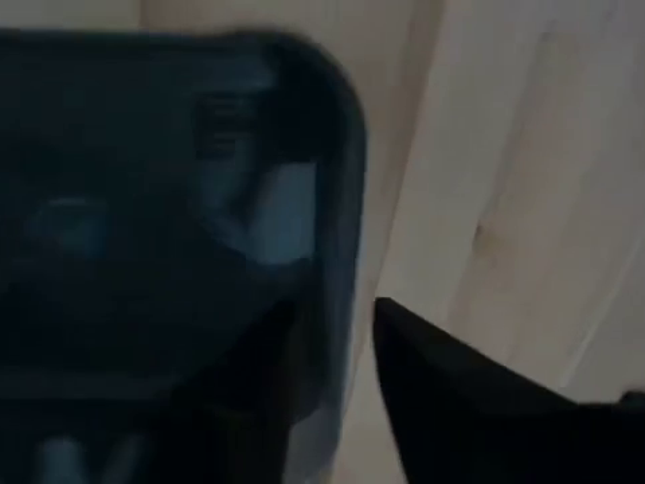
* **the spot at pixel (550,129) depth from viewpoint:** 22.3 cm.
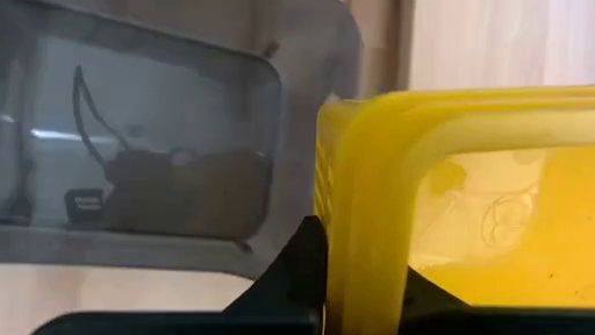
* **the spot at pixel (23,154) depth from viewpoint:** 19.6 cm.
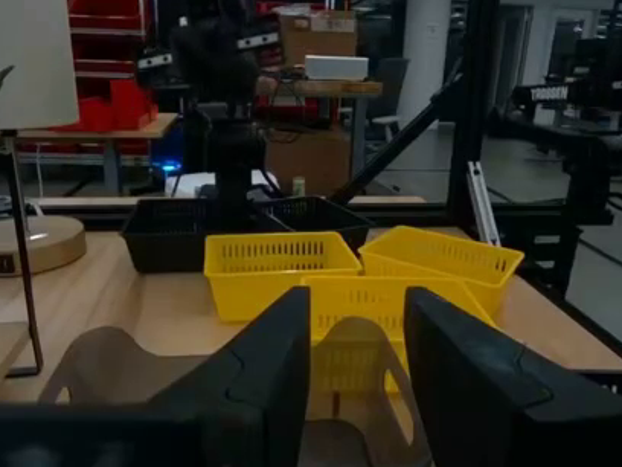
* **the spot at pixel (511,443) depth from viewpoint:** 6.2 cm.
